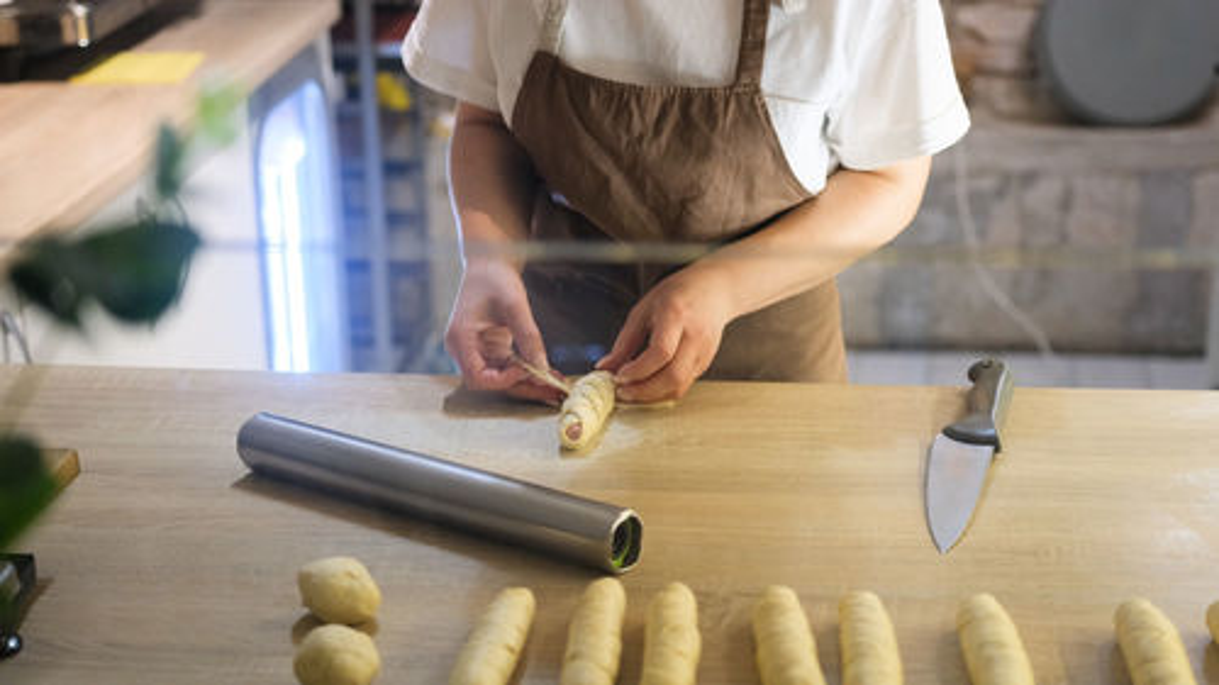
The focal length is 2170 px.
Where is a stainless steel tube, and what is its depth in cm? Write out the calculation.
Position in the image: (442, 491)
Endpoints: (237, 437), (637, 544)
Size in the image = √((637 - 237)² + (544 - 437)²) = 414 px
Real size ≈ 35.8 cm
Depth = focal length · real size / size in the image = 2170 · 35.8 / 414 = 187.6 cm
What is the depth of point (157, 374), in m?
2.116
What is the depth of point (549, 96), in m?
2.370
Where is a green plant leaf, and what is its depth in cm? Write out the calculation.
Position in the image: (140, 269)
Endpoints: (86, 288), (198, 244)
Size in the image = √((198 - 86)² + (288 - 244)²) = 120 px
Real size ≈ 6.5 cm
Depth = focal length · real size / size in the image = 2170 · 6.5 / 120 = 117.5 cm
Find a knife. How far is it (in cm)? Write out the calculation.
Position in the image: (966, 454)
Endpoints: (937, 547), (995, 359)
Size in the image = √((995 - 937)² + (547 - 359)²) = 197 px
Real size ≈ 18.1 cm
Depth = focal length · real size / size in the image = 2170 · 18.1 / 197 = 199.4 cm
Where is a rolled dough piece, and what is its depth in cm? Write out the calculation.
Position in the image: (340, 591)
Endpoints: (298, 571), (376, 608)
Size in the image = √((376 - 298)² + (608 - 571)²) = 86 px
Real size ≈ 6.9 cm
Depth = focal length · real size / size in the image = 2170 · 6.9 / 86 = 174.1 cm
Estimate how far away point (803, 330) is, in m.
2.359
